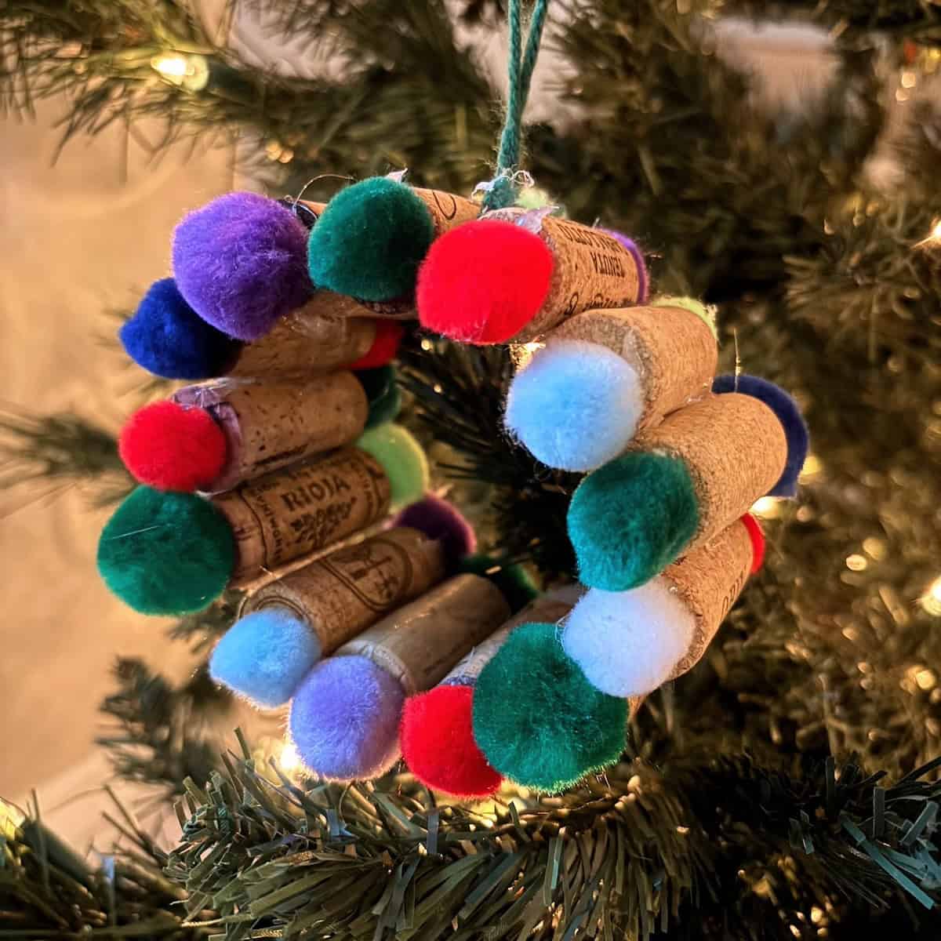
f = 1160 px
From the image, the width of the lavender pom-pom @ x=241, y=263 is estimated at 25 mm.
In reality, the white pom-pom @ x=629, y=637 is 23 mm wide.
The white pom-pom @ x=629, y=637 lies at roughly 198 mm from the camera.
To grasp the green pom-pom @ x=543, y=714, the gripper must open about 27 mm.
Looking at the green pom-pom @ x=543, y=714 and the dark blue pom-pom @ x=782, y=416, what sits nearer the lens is the green pom-pom.
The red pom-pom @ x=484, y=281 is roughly 24 mm across.
